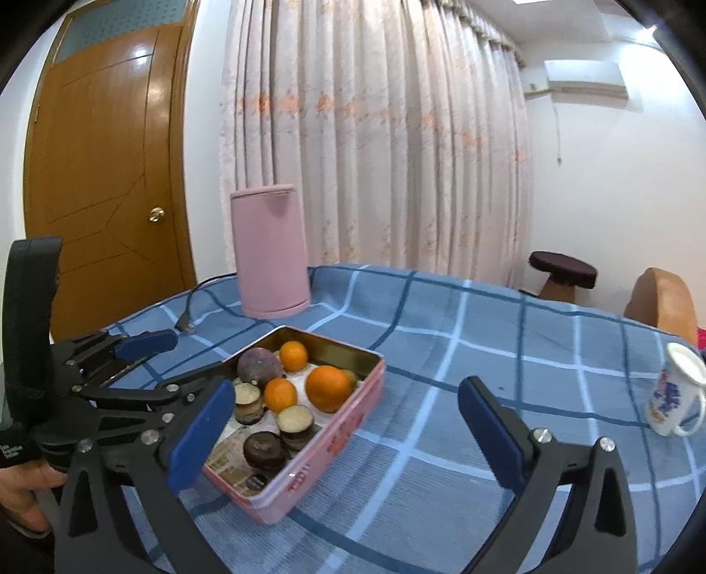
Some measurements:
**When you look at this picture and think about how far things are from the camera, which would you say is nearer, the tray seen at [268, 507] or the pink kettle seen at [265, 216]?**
The tray.

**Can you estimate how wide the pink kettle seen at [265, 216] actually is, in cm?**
12.7 cm.

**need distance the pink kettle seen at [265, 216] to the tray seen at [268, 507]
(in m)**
0.389 m.

